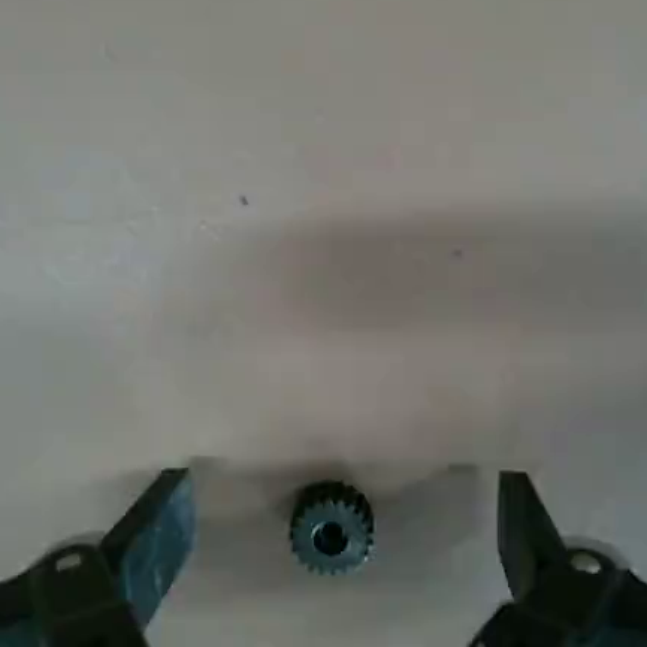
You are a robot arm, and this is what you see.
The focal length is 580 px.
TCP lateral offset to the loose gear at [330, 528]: 0.4 cm left
